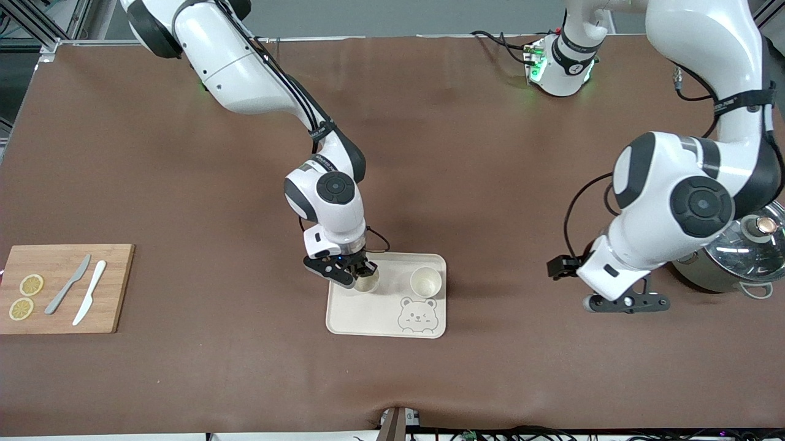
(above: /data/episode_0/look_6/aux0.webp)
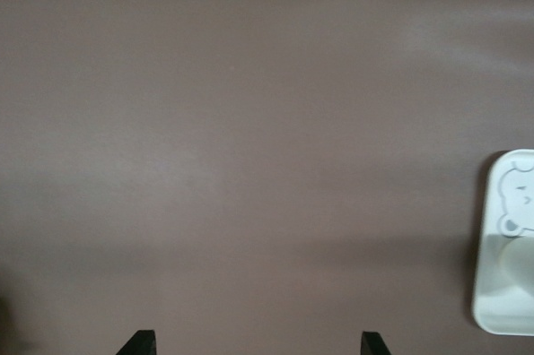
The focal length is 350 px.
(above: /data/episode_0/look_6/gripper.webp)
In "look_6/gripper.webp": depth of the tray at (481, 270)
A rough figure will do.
It's about 416 millimeters away.

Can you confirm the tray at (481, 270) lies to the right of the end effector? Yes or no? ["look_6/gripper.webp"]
Yes

